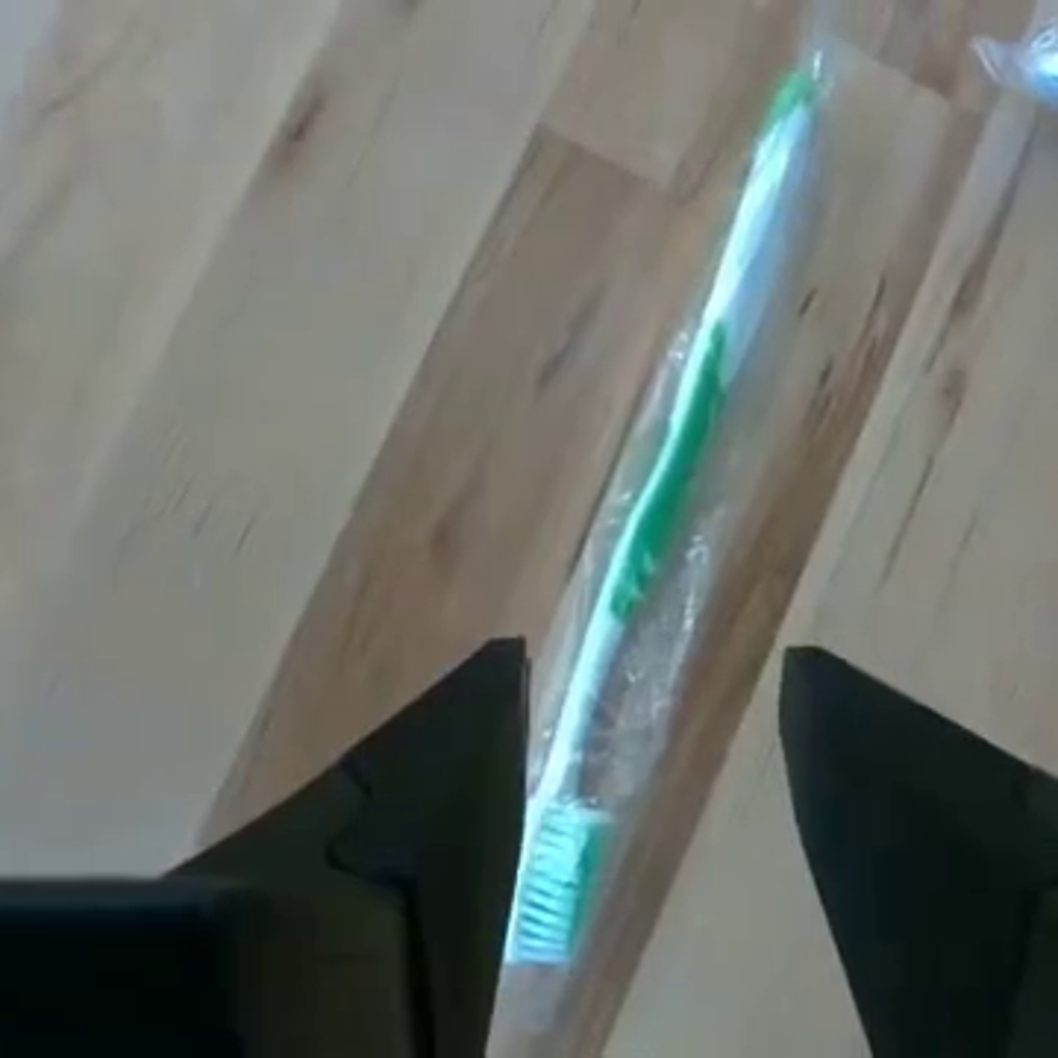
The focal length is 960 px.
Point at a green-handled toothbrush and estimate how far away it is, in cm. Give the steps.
Location: (568, 824)
Edge pixels: (527, 961), (795, 72)
Size in pixels = √((795 - 527)² + (961 - 72)²) = 929 px
Actual size ≈ 18.9 cm
Depth = focal length × actual size / size in pixels = 960 × 18.9 / 929 = 19.5 cm
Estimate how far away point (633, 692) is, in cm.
18.8
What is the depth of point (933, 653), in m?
0.199
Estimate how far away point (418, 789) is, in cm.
7.1
